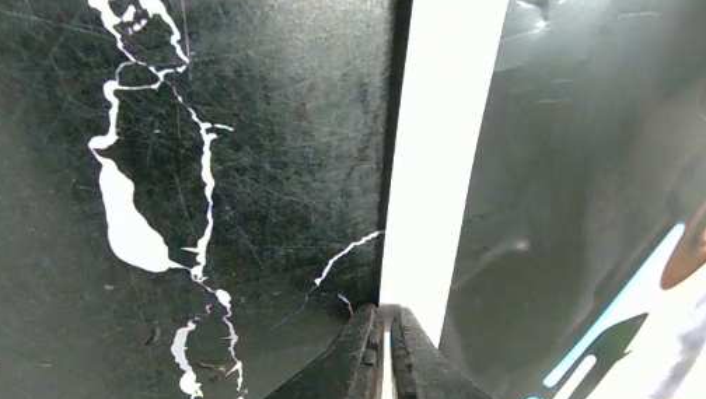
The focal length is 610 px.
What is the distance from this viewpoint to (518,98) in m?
0.119

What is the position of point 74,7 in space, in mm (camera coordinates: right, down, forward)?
(-37, -25, 84)

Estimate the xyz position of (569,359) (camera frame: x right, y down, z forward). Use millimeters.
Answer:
(71, 52, 190)

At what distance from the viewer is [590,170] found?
139mm

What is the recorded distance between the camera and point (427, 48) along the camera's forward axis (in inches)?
4.18

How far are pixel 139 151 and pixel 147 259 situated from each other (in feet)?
0.076

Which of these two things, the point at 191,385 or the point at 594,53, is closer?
the point at 594,53

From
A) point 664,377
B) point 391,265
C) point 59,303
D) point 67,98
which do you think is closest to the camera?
point 67,98

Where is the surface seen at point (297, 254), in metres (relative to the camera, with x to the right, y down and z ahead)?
(-0.011, 0.011, 0.126)

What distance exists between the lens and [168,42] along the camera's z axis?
0.299 feet

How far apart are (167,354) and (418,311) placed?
0.196 ft

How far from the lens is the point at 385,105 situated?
11.1 centimetres

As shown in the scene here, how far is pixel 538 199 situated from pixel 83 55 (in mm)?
97

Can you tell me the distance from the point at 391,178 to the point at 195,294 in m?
0.046

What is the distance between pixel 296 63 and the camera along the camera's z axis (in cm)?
10.0

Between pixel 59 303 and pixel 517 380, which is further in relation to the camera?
pixel 517 380

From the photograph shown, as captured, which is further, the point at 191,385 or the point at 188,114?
the point at 191,385

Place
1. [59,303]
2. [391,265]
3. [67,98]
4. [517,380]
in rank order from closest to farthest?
[67,98] → [59,303] → [391,265] → [517,380]

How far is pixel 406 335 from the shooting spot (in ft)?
0.385

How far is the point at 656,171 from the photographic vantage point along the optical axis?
0.483 feet

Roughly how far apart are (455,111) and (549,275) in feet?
0.216

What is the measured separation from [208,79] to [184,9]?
0.011 meters

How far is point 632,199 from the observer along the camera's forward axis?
0.151 metres
